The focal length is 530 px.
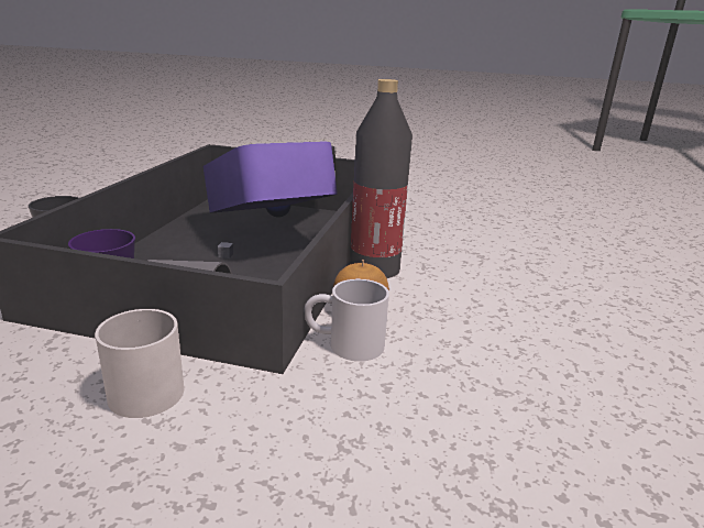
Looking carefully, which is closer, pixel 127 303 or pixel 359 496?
pixel 359 496

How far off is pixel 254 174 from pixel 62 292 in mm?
315

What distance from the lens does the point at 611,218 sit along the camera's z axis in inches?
48.68

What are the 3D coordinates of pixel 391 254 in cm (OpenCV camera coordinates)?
(6.4, -1.5, 87.7)

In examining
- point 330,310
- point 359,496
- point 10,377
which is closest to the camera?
point 359,496

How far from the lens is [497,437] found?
562mm

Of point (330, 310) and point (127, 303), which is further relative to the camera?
point (330, 310)

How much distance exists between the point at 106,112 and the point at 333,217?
68.71 inches

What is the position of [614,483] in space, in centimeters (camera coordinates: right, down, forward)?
(25.2, 21.0, 51.2)

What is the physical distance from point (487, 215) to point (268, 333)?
2.444 feet

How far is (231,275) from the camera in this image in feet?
2.001

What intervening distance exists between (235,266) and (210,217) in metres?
0.254

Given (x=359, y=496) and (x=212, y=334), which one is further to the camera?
(x=212, y=334)

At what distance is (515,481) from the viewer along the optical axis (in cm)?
50.9

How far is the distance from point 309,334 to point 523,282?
39.7 centimetres

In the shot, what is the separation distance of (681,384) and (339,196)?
0.731 meters

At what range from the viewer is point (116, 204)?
903 millimetres

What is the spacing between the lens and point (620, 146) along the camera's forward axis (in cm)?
200.9

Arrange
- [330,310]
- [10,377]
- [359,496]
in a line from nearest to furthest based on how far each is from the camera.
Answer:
[359,496], [10,377], [330,310]

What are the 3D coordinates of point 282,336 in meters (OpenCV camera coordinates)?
(-0.081, 0.084, 0.620)

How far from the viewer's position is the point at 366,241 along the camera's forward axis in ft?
2.840

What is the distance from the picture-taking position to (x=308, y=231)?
1.064 m

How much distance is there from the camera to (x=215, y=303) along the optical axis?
0.624 meters
